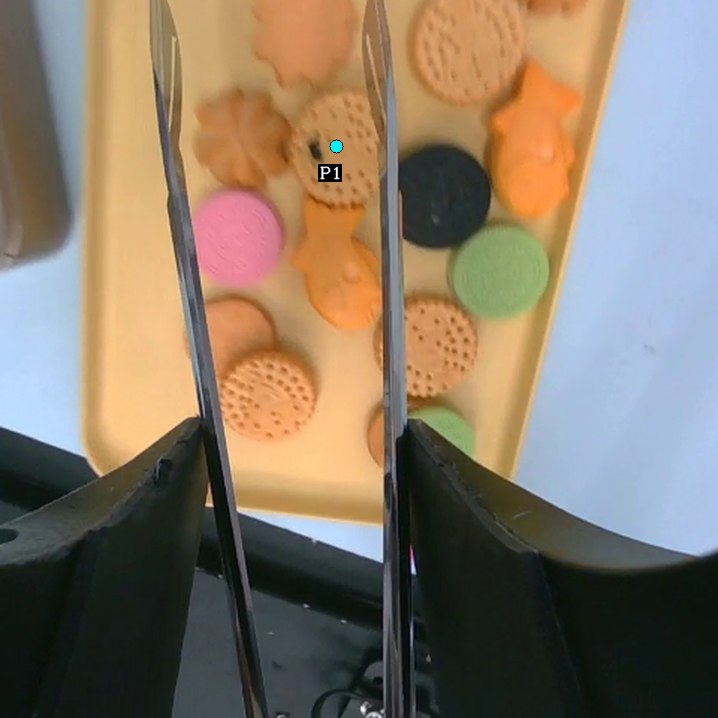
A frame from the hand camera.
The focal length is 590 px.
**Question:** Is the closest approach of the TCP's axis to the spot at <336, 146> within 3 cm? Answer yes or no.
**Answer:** yes

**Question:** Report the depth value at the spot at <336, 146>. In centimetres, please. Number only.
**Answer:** 25.1

